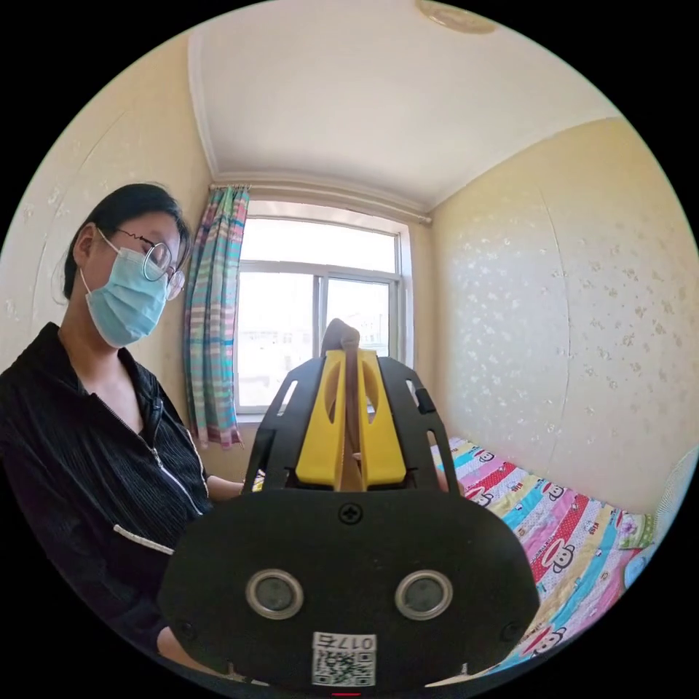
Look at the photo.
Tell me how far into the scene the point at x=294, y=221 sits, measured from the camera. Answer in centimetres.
170 centimetres
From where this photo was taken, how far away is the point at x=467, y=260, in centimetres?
146 centimetres
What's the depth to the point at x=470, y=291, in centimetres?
149 centimetres
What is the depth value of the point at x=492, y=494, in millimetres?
860 millimetres
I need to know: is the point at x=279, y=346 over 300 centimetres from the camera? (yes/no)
no
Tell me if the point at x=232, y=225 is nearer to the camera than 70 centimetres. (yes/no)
no
